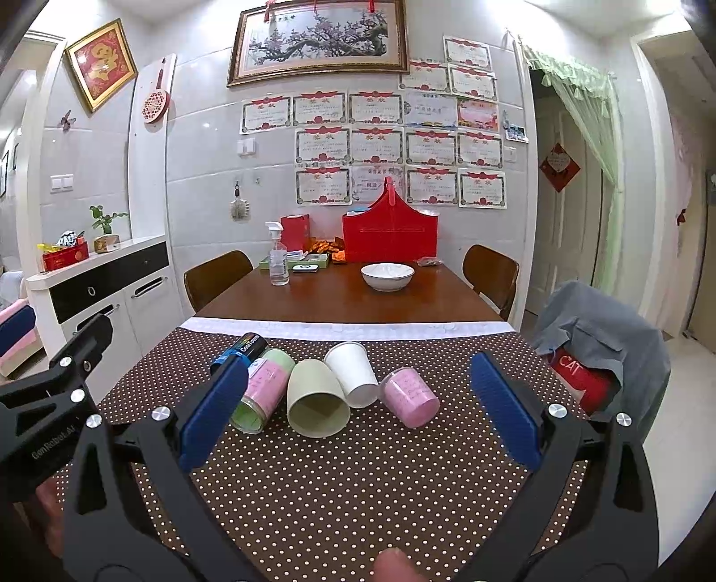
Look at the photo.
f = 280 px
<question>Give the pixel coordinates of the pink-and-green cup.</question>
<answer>(262,389)</answer>
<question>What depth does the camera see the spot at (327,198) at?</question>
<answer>around 132.3 centimetres</answer>
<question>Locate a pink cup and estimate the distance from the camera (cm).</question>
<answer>(410,395), 32.5 centimetres</answer>
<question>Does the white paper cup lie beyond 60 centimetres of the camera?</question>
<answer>no</answer>
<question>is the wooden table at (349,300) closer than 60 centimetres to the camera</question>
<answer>no</answer>
